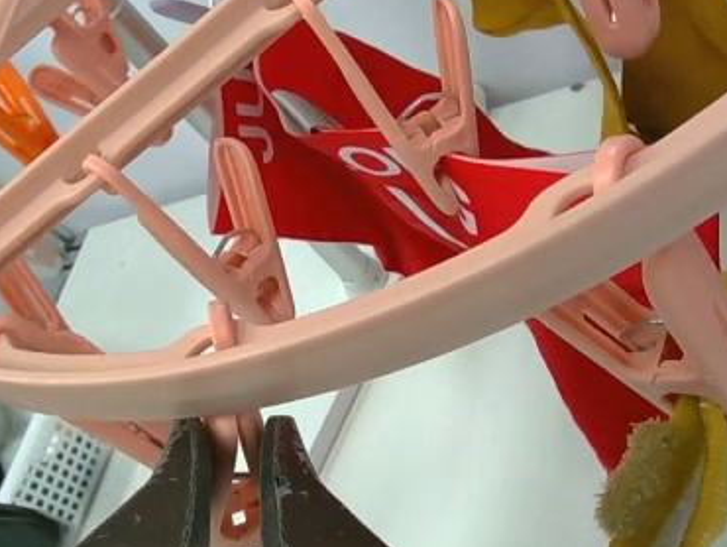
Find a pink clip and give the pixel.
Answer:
(236,514)

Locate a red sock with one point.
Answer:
(492,195)

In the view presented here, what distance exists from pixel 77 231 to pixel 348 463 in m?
0.603

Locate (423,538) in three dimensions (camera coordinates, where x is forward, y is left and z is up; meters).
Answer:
(0.462, -0.036, -0.159)

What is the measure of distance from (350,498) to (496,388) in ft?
0.393

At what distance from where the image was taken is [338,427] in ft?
1.806

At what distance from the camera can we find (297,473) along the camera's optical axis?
109 mm

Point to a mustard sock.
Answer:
(676, 46)

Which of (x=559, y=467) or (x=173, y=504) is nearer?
(x=173, y=504)

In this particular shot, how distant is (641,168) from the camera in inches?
4.47

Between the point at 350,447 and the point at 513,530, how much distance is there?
0.135 meters

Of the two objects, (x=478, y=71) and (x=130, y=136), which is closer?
(x=130, y=136)

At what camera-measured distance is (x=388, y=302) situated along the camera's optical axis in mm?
119

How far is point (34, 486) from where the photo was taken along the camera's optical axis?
58.3 centimetres

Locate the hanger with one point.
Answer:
[285,364]

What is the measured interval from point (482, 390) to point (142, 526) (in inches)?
16.82

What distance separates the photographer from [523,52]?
601 mm

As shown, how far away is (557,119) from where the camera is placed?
59.9 centimetres

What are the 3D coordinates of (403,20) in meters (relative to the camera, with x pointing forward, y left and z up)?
(0.579, -0.028, 0.182)

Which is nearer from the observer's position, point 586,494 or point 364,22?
point 586,494

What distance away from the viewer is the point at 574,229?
0.113 m
